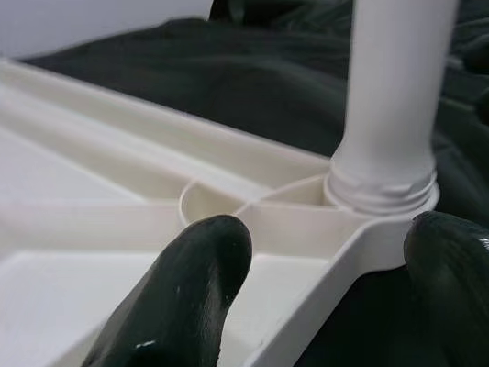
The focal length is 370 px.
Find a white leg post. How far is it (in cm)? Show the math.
Location: (381, 175)
Edges: (348, 94), (436, 106)
Span in pixels = sqrt((436 - 348)**2 + (106 - 94)**2) = 89 px
Actual span ~ 3.8 cm
Depth = focal length * actual span / span in pixels = 370 * 3.8 / 89 = 15.8 cm
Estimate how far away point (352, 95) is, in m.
0.16
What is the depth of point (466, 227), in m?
0.08
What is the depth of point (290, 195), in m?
0.20
